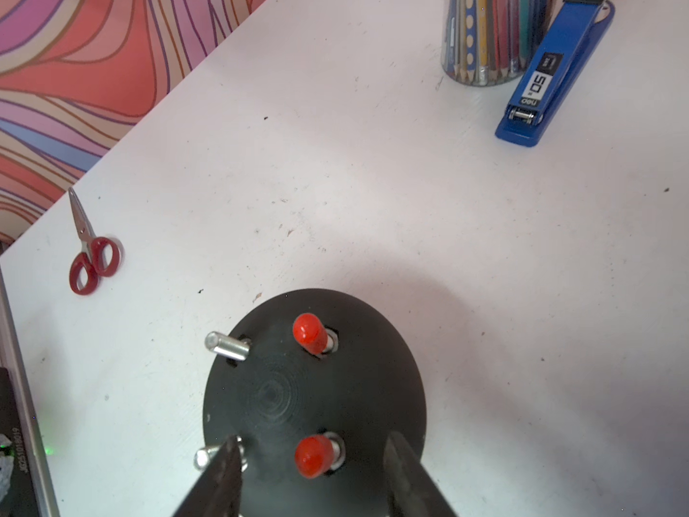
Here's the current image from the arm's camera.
1. From this vantage point, how far off is the spot at x=2, y=370?
a) 0.312 m b) 0.031 m c) 0.145 m d) 0.068 m
a) 0.312 m
2. From this vantage point, how far off is the spot at x=410, y=407?
a) 0.031 m b) 0.069 m c) 0.152 m d) 0.014 m
c) 0.152 m
3. From this vantage point, how far off is the spot at x=354, y=485?
a) 0.130 m b) 1.134 m c) 0.267 m d) 0.550 m
a) 0.130 m
4. From this vantage point, how far off is the spot at x=205, y=296?
a) 0.605 m b) 1.216 m c) 0.300 m d) 2.447 m
c) 0.300 m
5. From this vantage point, how far off is the spot at x=462, y=72?
a) 0.101 m b) 0.057 m c) 0.180 m d) 0.321 m
d) 0.321 m
6. From this vantage point, how far off is the spot at x=153, y=176?
a) 0.383 m b) 0.097 m c) 0.243 m d) 0.154 m
a) 0.383 m
